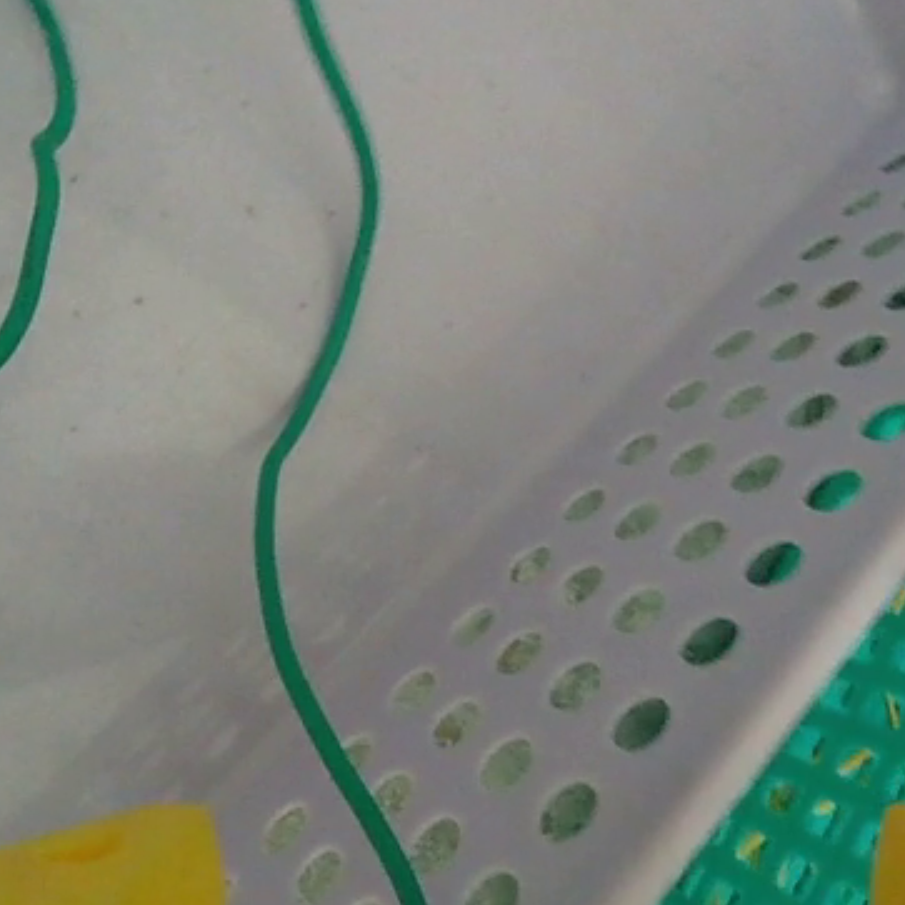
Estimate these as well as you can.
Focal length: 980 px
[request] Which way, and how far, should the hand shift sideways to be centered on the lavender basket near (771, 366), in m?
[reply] right by 0.040 m
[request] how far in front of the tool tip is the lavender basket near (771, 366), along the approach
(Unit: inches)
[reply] 3.9 in
